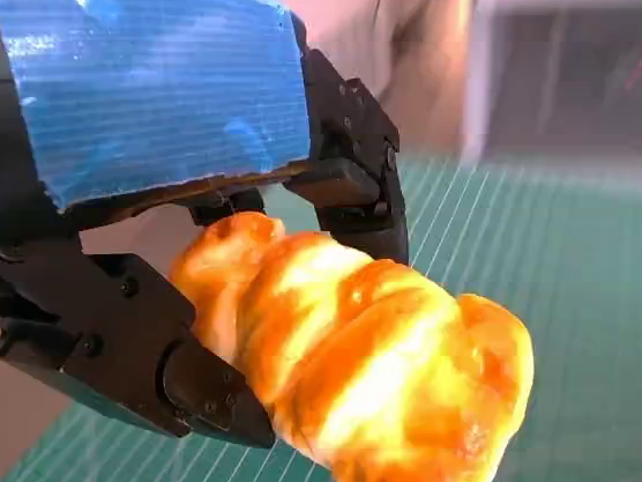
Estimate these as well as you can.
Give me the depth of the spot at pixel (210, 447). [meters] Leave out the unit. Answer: 0.200
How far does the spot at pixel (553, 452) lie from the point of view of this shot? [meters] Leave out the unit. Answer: 0.181
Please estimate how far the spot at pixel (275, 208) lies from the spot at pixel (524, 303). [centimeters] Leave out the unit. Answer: 18.1
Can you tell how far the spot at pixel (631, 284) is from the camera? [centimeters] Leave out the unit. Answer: 24.1
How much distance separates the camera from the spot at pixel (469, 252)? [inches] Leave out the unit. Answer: 10.8
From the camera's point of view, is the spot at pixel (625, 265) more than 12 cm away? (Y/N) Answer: Y
